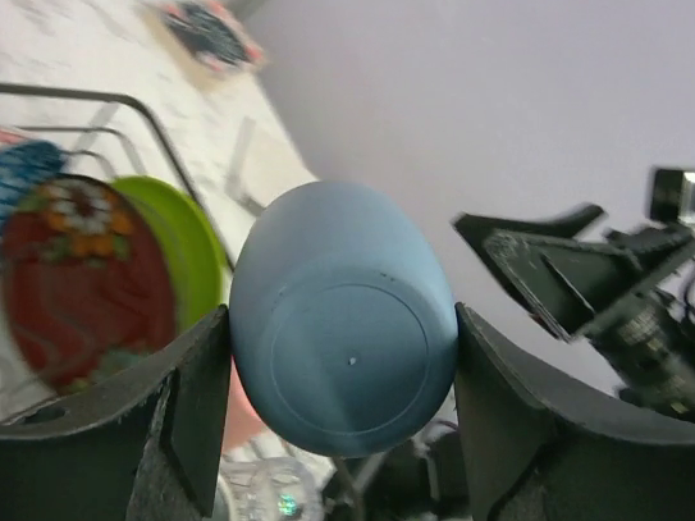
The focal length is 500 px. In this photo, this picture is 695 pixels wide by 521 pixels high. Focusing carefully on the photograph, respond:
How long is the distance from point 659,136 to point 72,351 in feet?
2.42

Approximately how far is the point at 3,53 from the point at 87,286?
290 mm

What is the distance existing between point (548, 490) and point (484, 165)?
757 millimetres

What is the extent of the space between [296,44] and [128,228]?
652 millimetres

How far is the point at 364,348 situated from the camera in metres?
0.12

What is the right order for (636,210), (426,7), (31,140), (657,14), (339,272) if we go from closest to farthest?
(339,272) → (31,140) → (657,14) → (636,210) → (426,7)

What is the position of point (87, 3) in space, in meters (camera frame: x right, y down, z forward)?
(-0.312, -0.309, 0.593)

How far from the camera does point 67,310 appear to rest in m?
0.35

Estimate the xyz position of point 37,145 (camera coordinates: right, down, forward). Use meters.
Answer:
(-0.191, -0.071, 0.307)

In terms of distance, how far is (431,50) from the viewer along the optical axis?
77.5 centimetres

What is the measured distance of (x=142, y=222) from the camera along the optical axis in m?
0.31

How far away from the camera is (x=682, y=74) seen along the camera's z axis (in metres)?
0.65

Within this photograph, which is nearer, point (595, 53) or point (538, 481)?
point (538, 481)

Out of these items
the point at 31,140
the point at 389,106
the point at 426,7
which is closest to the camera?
the point at 31,140

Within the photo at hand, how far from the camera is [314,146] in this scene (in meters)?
0.90

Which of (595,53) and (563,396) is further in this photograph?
(595,53)

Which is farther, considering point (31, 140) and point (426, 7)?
point (426, 7)

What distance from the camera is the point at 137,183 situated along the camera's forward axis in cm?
37.6

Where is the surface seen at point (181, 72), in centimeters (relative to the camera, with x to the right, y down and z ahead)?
(-22.8, -25.7, 68.0)

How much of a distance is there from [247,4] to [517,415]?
941 mm

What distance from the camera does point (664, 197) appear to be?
1.116 feet

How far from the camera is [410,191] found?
0.85 m

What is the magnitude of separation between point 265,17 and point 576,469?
3.109 ft
